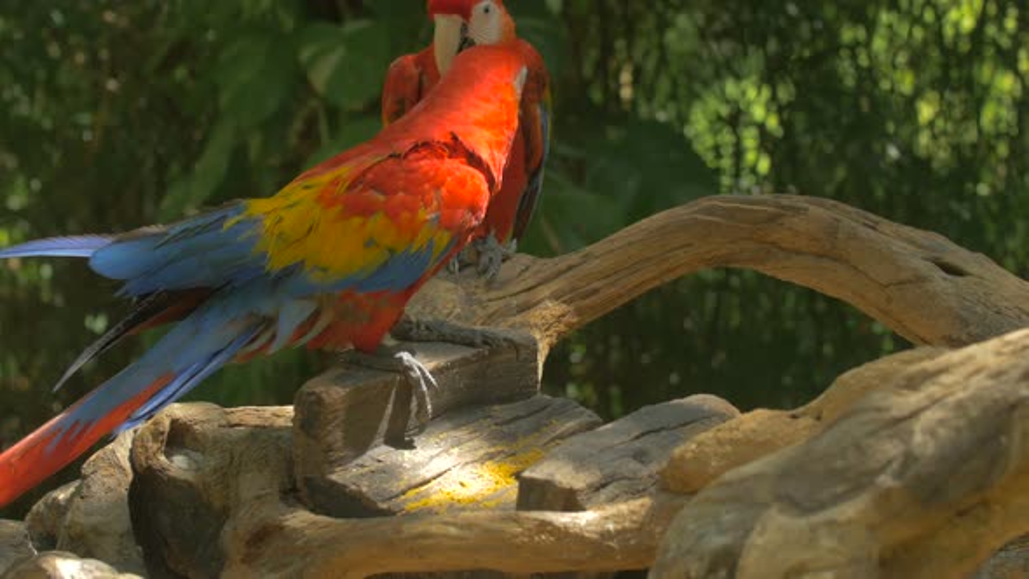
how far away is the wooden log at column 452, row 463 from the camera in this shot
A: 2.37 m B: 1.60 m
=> A
